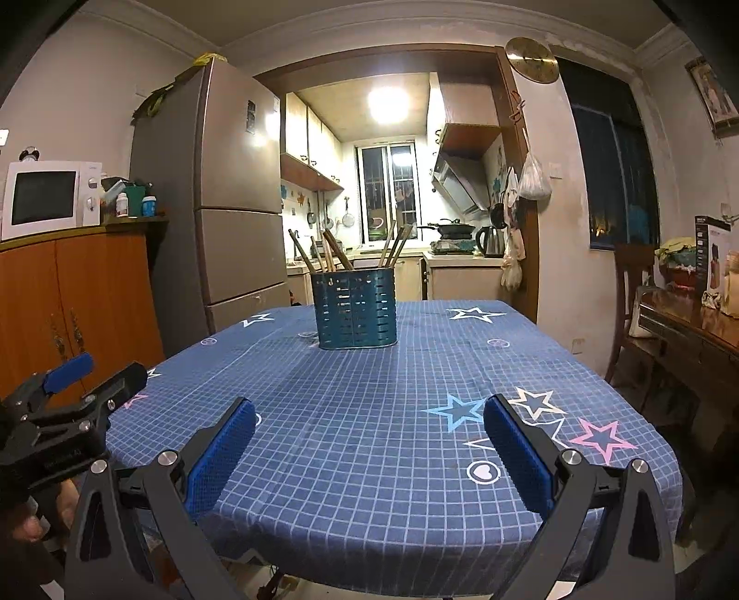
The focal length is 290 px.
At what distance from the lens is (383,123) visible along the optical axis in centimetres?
272.3

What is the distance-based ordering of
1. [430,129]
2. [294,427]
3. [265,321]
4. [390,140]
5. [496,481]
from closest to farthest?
[496,481] → [294,427] → [265,321] → [430,129] → [390,140]

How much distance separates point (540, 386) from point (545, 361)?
0.275 ft

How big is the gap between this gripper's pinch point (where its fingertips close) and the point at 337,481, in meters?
0.128

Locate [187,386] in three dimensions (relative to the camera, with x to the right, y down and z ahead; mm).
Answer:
(-289, 116, 380)

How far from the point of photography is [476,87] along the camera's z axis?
1.309m

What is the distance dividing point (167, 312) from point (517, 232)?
175.2 centimetres

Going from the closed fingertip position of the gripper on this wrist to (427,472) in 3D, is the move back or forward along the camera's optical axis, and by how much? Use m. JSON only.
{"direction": "forward", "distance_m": 0.077}

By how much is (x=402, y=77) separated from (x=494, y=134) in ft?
3.113

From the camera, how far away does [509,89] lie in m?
1.055

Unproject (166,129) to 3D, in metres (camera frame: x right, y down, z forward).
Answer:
(-0.865, -0.794, 0.794)

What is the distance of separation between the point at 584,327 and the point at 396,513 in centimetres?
169.7

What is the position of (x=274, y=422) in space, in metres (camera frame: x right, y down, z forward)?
(-0.106, 0.122, 0.294)

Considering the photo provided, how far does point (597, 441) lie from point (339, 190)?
3706mm

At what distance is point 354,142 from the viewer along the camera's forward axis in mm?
3279

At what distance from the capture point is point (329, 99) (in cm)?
206.5

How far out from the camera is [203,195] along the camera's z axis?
822 millimetres

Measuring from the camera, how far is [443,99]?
1.383 metres

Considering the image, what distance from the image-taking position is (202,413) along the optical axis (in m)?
0.308

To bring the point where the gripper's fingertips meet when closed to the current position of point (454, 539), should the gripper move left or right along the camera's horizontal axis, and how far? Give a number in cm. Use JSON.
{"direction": "right", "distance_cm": 5.5}

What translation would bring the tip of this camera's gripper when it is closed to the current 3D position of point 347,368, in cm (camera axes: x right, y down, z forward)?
(-3.3, 4.6, 30.4)

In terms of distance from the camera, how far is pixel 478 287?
1.644 meters

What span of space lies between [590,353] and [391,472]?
175.9cm

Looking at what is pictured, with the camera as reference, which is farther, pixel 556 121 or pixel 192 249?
pixel 556 121

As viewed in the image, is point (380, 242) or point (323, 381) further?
point (380, 242)

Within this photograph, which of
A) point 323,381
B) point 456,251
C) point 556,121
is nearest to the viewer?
point 323,381

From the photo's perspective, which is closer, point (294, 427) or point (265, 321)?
point (294, 427)
